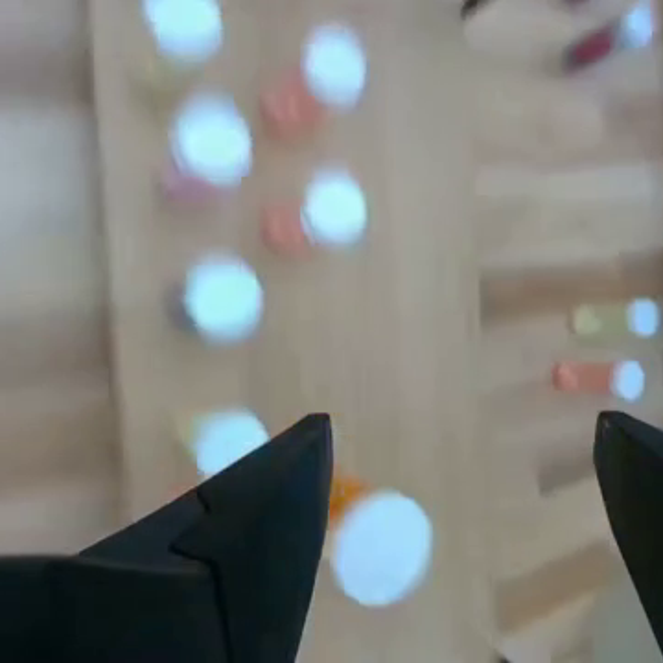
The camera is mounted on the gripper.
[request] how far left right up down to get on the white cap near column 380, row 555
Report lengths in millimetres. Positive means left and down.
[reply] [22, 110]
[request] Along the tool's pointing axis, how far past the tip is the white cap near column 380, row 555? Report lengths in millimetres.
[reply] 99
